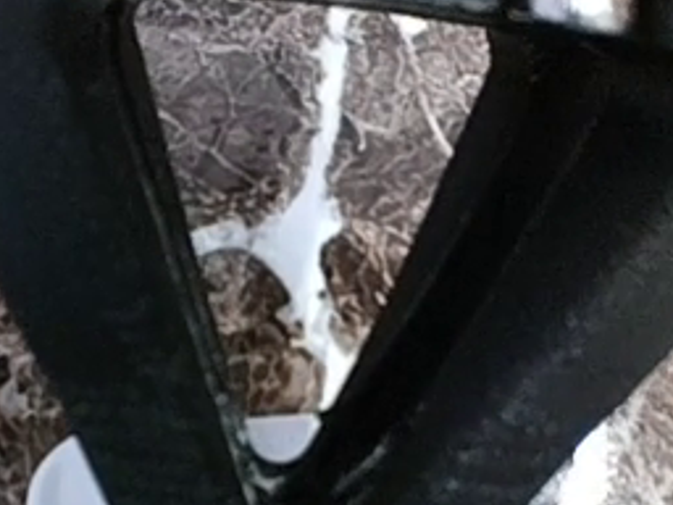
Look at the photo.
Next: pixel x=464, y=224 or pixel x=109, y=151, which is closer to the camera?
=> Looks like pixel x=109, y=151.
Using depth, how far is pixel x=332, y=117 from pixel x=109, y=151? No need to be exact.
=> Roughly 12 centimeters in a straight line.
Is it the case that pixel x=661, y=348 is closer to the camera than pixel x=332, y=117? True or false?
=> True.
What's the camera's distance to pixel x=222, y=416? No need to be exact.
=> Its depth is about 6 centimeters.
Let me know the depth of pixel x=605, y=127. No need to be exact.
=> Pixel x=605, y=127 sits about 6 centimeters away.
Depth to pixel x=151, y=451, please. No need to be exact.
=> 6 centimeters or so.
